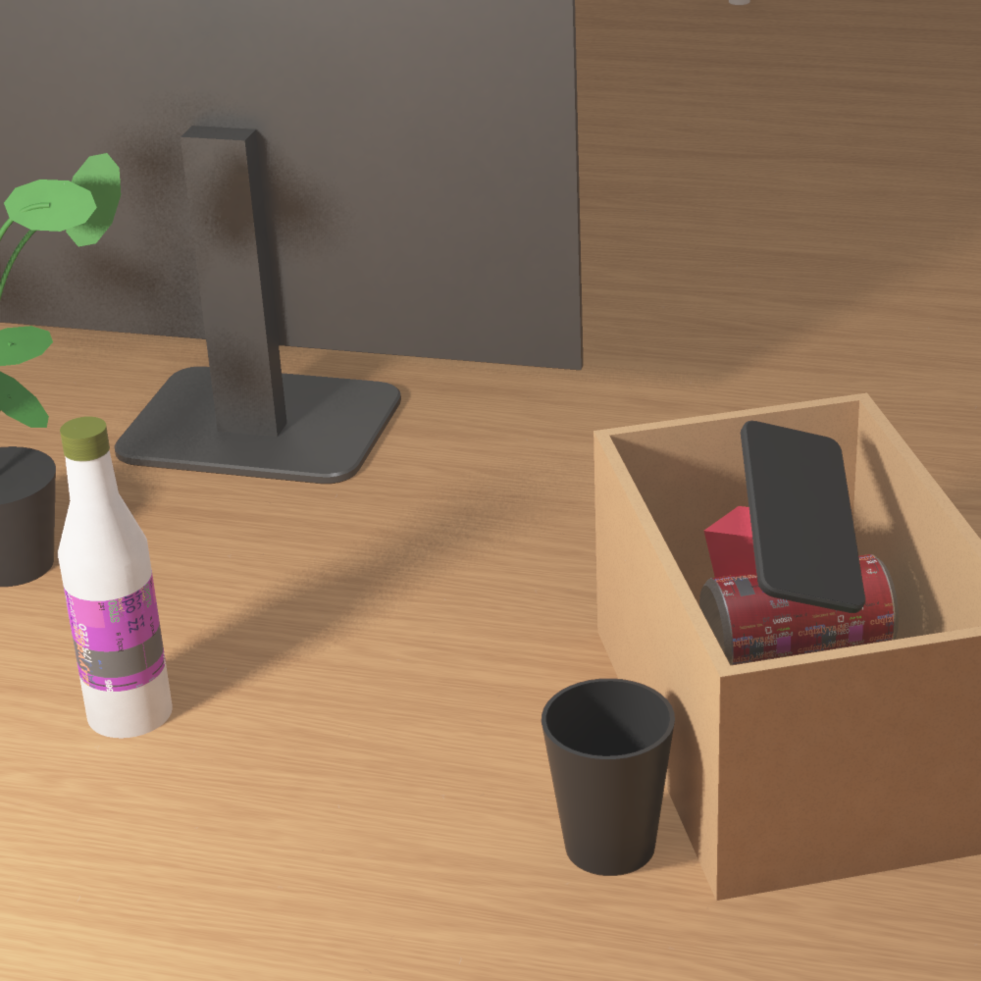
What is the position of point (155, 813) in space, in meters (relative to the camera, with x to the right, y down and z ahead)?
(-0.222, 0.214, 1.379)

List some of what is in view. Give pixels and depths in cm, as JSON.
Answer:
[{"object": "phone", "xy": [801, 518], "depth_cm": 136.9}, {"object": "cup", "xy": [608, 788], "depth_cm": 125.9}]

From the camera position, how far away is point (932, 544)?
136.9 centimetres

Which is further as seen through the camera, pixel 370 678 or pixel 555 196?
pixel 555 196

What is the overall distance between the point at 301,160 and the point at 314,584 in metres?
0.35

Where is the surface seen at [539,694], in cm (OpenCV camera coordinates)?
(3.4, 14.4, 147.4)

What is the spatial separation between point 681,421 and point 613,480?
0.266 ft

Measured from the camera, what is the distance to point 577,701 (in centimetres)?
131.2

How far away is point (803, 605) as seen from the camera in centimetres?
138.5

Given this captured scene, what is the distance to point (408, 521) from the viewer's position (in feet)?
5.52

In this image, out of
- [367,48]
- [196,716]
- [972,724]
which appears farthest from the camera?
[367,48]

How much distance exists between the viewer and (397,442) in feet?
5.88

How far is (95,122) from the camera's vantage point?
5.607ft

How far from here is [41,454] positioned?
1635 millimetres

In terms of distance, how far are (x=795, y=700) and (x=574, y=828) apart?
0.17 m

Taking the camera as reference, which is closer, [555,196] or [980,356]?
[555,196]

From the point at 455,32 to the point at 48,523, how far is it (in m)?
0.49

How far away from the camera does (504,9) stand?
1569 millimetres
